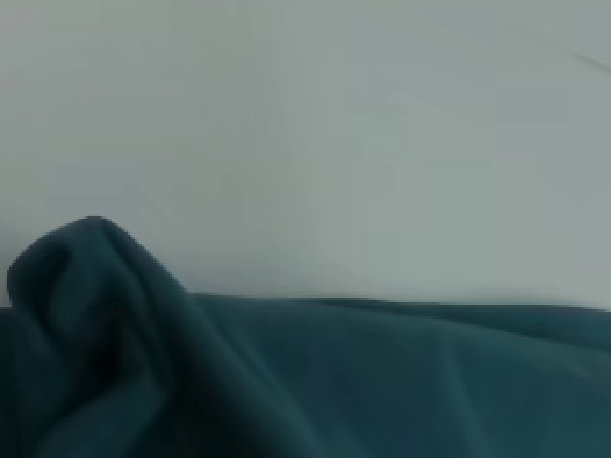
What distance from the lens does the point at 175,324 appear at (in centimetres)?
25.3

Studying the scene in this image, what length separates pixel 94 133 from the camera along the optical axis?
1.036 feet

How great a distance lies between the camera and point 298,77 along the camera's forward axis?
37.2 cm

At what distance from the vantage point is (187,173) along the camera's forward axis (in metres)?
0.33

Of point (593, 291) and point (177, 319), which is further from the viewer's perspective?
point (593, 291)

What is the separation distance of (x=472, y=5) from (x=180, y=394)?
22.1 cm

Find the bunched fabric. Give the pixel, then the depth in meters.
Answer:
(84, 282), 0.250 meters

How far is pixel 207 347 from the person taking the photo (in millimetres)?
256

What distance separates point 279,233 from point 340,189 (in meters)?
0.03

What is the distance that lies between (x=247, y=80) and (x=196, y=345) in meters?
0.12

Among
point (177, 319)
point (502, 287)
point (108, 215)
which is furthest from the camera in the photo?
point (502, 287)

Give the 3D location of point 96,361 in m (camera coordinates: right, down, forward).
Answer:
(-0.039, 0.025, 0.259)

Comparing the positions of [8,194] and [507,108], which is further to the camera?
[507,108]

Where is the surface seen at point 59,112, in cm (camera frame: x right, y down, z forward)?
(-5.5, -2.6, 31.2)

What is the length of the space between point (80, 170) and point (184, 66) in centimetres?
5.1

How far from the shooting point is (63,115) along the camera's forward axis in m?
0.31

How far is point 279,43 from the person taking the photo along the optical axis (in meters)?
0.37

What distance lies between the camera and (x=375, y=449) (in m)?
0.28
